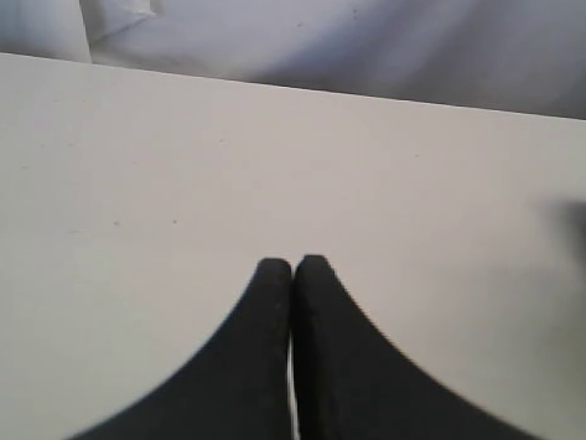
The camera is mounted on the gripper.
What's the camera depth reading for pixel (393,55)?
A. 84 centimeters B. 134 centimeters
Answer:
A
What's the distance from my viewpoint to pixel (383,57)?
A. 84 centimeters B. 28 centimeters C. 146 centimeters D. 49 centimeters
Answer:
A
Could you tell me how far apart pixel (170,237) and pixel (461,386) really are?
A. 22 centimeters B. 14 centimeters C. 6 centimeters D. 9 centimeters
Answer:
A
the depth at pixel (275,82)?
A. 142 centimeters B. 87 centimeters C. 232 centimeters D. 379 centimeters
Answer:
B
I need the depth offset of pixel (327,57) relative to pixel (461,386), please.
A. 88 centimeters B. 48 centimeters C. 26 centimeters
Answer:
B
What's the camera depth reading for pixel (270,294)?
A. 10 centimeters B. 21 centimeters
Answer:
A
